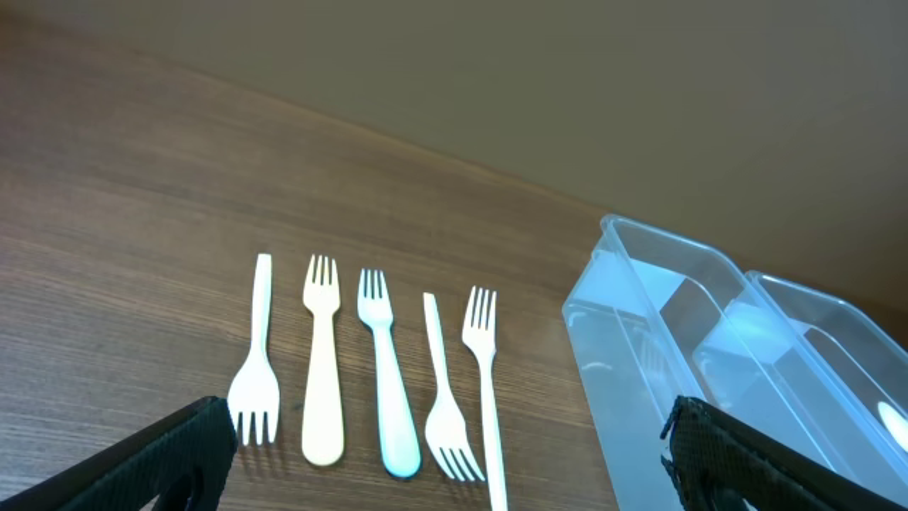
**My fingers vs the white plastic fork at column 253, row 396: how far apart, left to right?**
From here, 11.1 cm to the left.

**How far are the fingers' ends from the white utensil handle at column 322, row 412?**
roughly 19.0 cm

**Compute the depth of the white plastic fork at column 253, row 396 in camera coordinates.**
About 25.3 cm from the camera.

